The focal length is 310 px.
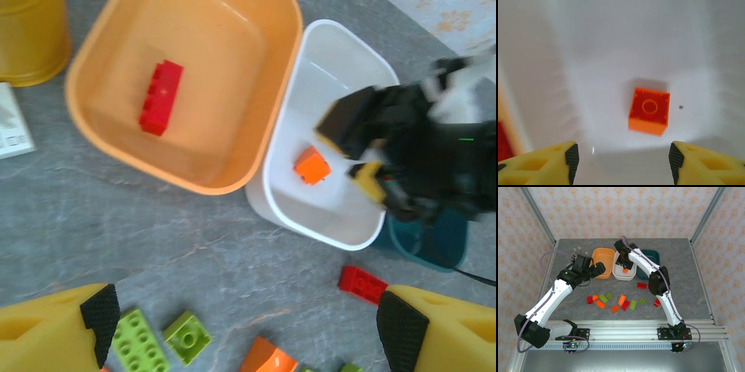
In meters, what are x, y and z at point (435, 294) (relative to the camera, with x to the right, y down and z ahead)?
(0.052, 0.029, 0.082)

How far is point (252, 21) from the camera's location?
0.36 m

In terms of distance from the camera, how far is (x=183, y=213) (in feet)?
1.00

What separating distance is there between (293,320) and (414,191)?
0.683 ft

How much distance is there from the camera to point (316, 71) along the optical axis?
399mm

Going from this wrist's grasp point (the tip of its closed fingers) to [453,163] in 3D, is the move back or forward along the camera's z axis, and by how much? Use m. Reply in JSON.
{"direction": "forward", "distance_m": 0.099}

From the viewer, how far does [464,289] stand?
0.51 metres

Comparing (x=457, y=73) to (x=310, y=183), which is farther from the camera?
(x=310, y=183)

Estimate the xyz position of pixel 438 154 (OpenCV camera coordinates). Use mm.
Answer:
(130, -21, 202)

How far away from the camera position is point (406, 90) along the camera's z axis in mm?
223

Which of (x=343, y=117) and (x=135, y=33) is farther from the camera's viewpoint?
(x=135, y=33)

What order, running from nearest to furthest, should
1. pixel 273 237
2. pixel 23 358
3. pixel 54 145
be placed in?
pixel 23 358 < pixel 54 145 < pixel 273 237

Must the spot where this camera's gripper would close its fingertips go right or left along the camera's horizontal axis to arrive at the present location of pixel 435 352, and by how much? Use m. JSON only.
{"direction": "right", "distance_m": 0.042}

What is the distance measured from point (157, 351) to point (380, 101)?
0.930 ft

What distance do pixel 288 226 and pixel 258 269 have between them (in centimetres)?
7.4

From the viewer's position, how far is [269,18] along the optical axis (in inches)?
13.47

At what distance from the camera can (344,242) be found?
0.34 meters

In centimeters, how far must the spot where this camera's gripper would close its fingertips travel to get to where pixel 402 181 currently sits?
18.0

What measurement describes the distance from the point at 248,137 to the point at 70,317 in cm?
25.8

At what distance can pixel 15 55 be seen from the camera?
0.701ft

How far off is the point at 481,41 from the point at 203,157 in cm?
58.8

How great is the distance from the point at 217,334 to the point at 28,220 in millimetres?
202

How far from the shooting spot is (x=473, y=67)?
23.4 cm

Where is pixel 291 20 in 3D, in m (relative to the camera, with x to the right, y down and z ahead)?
(0.050, -0.179, 0.326)

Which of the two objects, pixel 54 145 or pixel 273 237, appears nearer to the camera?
pixel 54 145

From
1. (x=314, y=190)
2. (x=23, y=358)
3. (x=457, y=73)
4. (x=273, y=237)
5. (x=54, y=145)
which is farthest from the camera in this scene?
(x=314, y=190)

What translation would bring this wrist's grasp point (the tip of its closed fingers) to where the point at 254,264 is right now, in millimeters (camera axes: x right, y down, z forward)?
(10, 51, 242)
